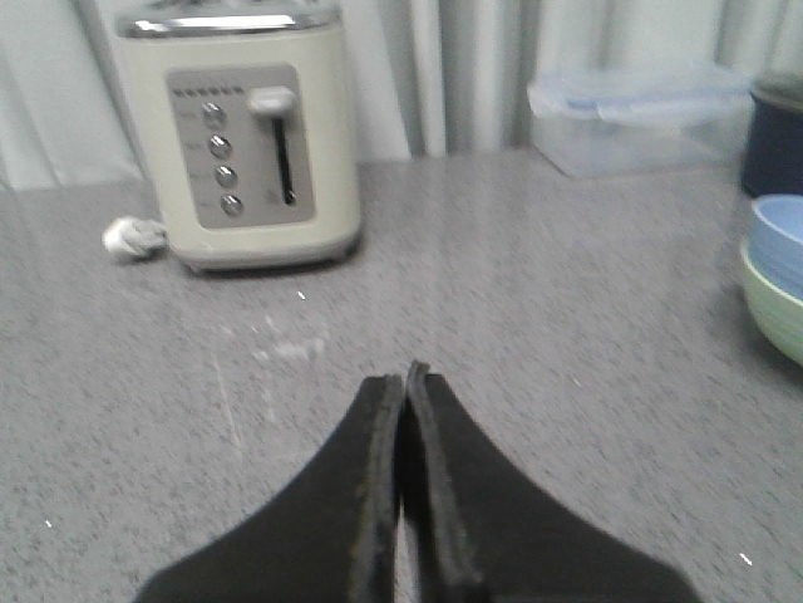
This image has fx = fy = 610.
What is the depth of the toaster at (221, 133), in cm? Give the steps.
Actual size ≈ 14.3 cm
Endpoints: (140, 140), (350, 122)
Size in the image = √((350 - 140)² + (140 - 122)²) = 211 px
Depth = focal length · actual size / size in the image = 610 · 14.3 / 211 = 41.3 cm
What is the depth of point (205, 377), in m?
0.37
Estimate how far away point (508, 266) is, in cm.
47.2
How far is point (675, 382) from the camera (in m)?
0.35
